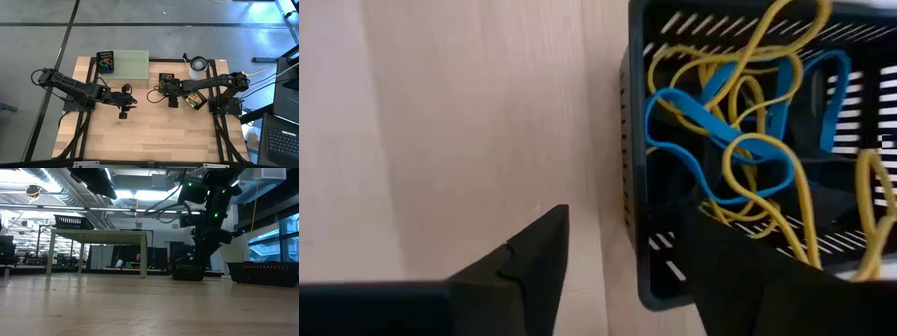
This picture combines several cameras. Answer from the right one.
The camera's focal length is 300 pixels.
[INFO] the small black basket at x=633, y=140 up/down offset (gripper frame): 2.9 cm up
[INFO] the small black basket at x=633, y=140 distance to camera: 10.0 cm
